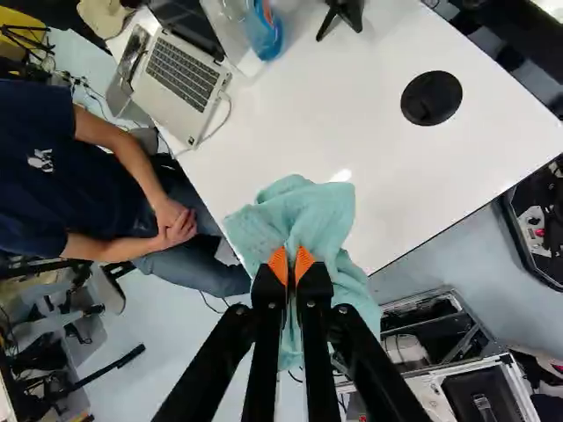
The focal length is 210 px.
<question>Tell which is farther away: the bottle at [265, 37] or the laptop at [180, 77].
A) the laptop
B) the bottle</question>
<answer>A) the laptop</answer>
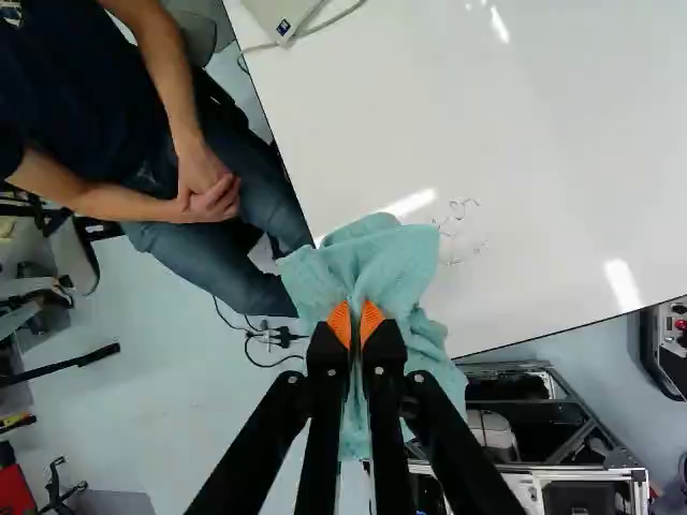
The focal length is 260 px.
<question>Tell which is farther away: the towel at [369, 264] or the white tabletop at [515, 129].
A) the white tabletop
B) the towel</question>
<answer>A) the white tabletop</answer>
